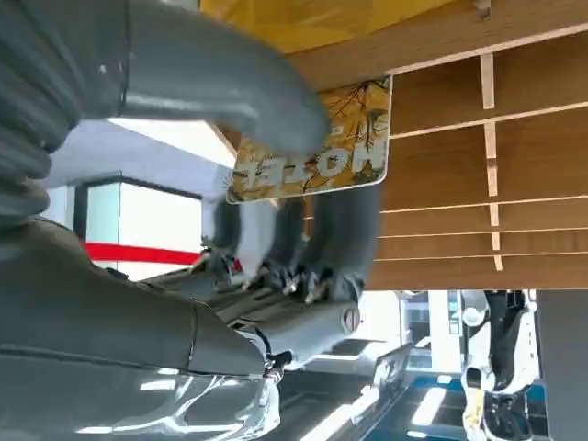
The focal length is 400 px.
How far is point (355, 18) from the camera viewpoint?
0.409 ft

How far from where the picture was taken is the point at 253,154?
5.28 inches

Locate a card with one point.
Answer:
(356, 138)

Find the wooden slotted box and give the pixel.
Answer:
[558, 156]

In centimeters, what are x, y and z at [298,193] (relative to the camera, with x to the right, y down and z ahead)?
(0.1, -0.8, 11.7)

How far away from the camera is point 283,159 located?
0.126 meters

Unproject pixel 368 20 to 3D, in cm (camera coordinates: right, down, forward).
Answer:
(2.3, -6.2, 12.2)

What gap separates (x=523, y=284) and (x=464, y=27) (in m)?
0.158

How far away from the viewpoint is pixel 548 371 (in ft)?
0.859

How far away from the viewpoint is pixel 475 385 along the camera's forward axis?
5.639 feet

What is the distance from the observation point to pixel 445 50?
0.362 ft

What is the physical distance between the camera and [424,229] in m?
0.198

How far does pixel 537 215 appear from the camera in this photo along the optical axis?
0.172 meters

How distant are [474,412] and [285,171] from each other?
2160 mm
